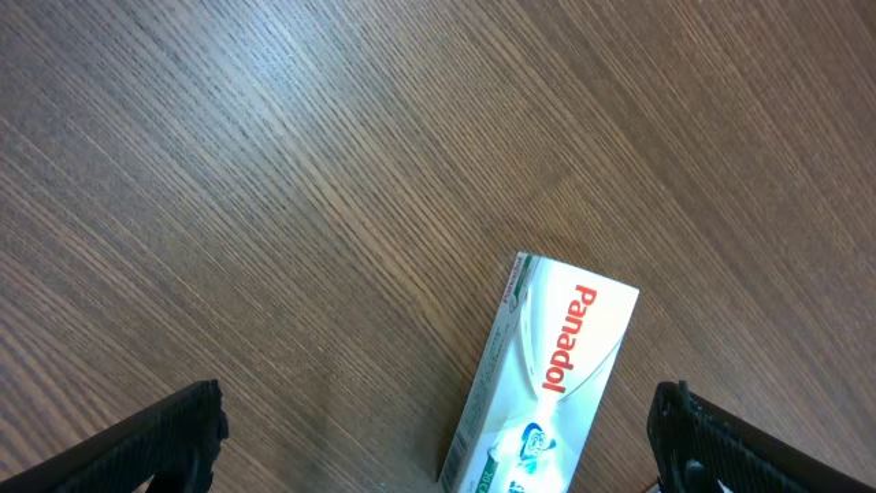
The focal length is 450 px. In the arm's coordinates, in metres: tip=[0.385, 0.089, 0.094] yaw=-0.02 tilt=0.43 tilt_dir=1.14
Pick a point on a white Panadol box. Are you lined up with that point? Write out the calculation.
White Panadol box: at (564, 314)
Where the gripper would land: (394, 308)
Offset right in the picture ≈ 0.071 m
Offset up in the picture ≈ -0.001 m
Picture right, in the arm's axes = (cos(yaw), sin(yaw)) = (cos(-0.02), sin(-0.02)) = (1.000, -0.020)
Picture up, in the arm's axes = (-sin(yaw), cos(yaw)) = (0.020, 1.000)
Move = offset right × picture right + offset up × picture up = 0.071 × (1.000, -0.020) + (-0.001) × (0.020, 1.000) = (0.071, -0.002) m
Target = tip + move = (0.385, 0.089) + (0.071, -0.002) = (0.456, 0.087) m
Length of the move = √(0.071² + (-0.002)²) = 0.071 m
Lined up (within 0.02 m)? 0.071 ≥ 0.02, so no
